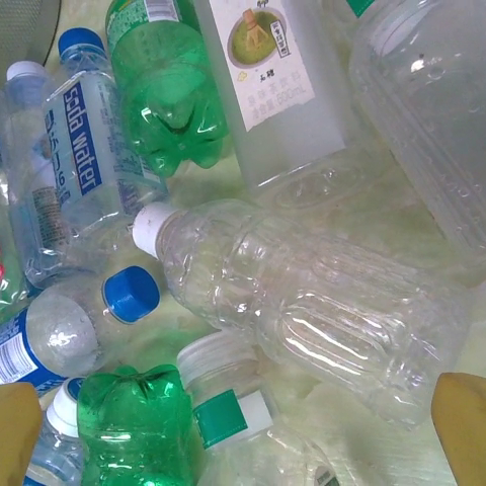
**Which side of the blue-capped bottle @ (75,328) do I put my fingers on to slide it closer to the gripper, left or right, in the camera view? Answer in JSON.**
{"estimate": "left"}

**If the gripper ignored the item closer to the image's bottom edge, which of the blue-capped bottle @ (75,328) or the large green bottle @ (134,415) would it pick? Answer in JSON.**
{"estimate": "the blue-capped bottle"}

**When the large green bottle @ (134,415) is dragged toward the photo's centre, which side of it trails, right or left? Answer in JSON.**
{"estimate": "left"}

